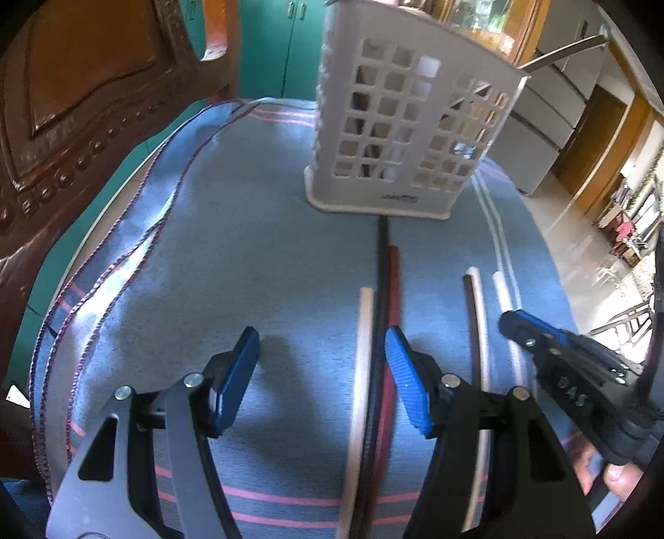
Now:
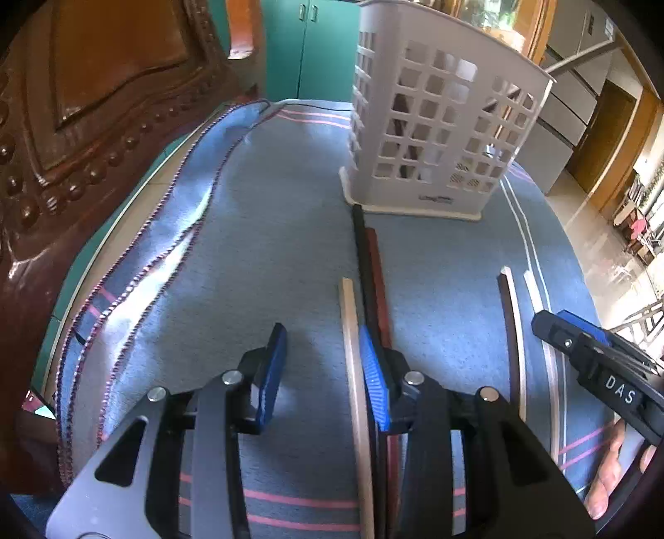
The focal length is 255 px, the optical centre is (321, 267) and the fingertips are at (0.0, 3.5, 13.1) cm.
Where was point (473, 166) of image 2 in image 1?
[438, 165]
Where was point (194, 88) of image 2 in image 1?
[162, 91]
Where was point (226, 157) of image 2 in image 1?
[193, 157]
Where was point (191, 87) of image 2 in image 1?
[159, 90]
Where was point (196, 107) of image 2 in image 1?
[163, 110]
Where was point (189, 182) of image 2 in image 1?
[158, 182]
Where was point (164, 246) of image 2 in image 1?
[131, 245]
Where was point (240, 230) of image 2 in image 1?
[201, 229]
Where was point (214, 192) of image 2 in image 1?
[178, 192]
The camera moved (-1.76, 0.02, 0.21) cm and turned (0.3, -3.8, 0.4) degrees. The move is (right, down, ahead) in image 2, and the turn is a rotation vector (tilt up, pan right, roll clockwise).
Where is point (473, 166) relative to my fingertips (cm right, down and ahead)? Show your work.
Match in image 1: (438, 165)
Lens distortion: too large to triangulate
Depth by eye ≈ 15.9 cm
Right of the camera ≈ 11.6 cm
Down from the camera ≈ -7.7 cm
From the fingertips = (right, down, depth) − fingertips = (11.6, -7.7, 15.9) − (0.0, 3.5, 13.1) = (11.6, -11.2, 2.8) cm
Would closing now pinch that exact spot? no
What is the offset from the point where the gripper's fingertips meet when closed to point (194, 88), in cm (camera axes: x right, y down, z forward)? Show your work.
Match in image 1: (162, 91)
Lens distortion: too large to triangulate
Depth by eye ≈ 12.8 cm
Right of the camera ≈ -8.8 cm
Down from the camera ≈ -12.4 cm
From the fingertips = (right, down, depth) − fingertips = (-8.8, -12.4, 12.8) − (0.0, 3.5, 13.1) = (-8.8, -15.9, -0.3) cm
Would closing now pinch that exact spot? no
